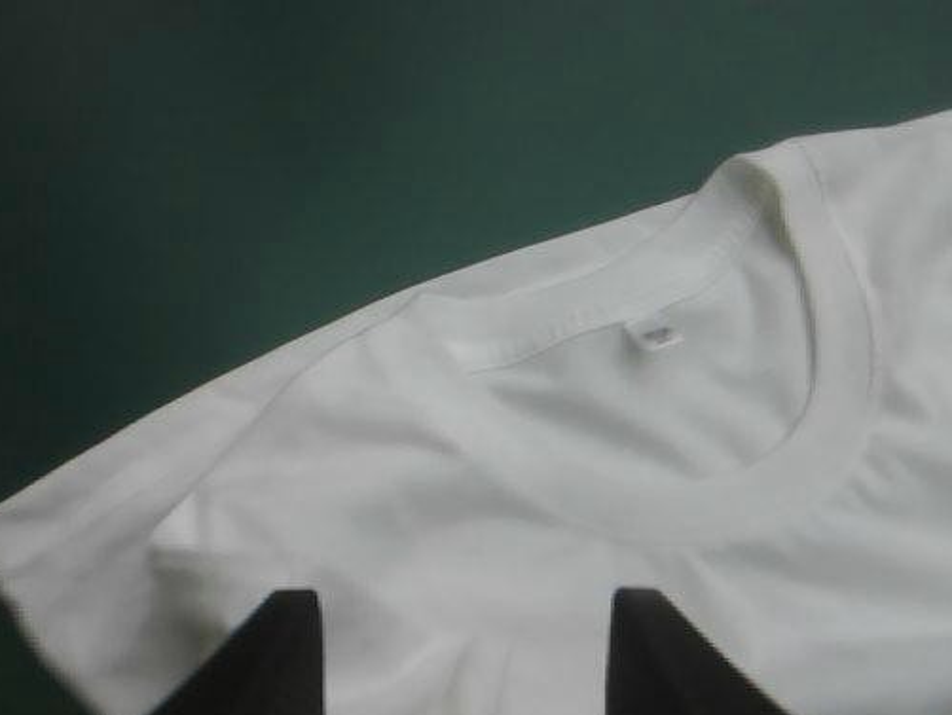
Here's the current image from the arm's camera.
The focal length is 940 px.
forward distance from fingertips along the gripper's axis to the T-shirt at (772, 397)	0.214 m
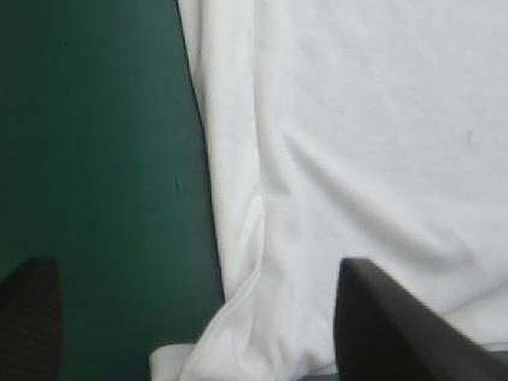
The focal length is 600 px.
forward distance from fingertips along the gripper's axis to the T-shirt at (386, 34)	0.238 m
